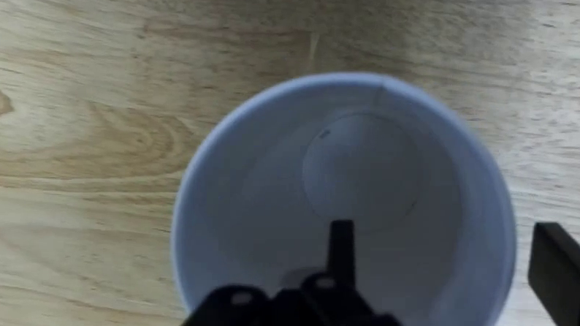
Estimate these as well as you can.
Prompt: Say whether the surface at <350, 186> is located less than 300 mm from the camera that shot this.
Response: yes

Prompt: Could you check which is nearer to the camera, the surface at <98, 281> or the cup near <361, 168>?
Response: the cup near <361, 168>

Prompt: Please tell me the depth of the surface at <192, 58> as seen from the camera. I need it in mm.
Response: 273 mm

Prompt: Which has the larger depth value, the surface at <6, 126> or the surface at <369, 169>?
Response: the surface at <6, 126>

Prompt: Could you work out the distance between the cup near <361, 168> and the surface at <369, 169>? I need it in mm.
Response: 4 mm

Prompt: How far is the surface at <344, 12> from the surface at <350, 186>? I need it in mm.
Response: 83 mm

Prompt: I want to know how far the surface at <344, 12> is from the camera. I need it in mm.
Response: 258 mm

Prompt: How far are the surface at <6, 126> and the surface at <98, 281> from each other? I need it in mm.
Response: 93 mm

